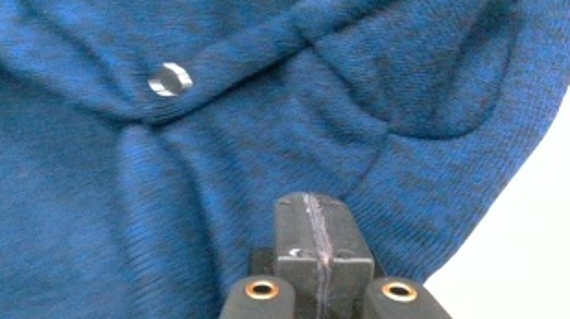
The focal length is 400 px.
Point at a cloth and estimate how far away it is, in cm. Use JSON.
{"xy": [63, 203], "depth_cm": 16.6}
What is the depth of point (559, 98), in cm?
13.5
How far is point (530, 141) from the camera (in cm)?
13.0
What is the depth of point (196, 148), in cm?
16.7
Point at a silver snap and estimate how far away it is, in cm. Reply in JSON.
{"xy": [170, 78], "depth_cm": 17.4}
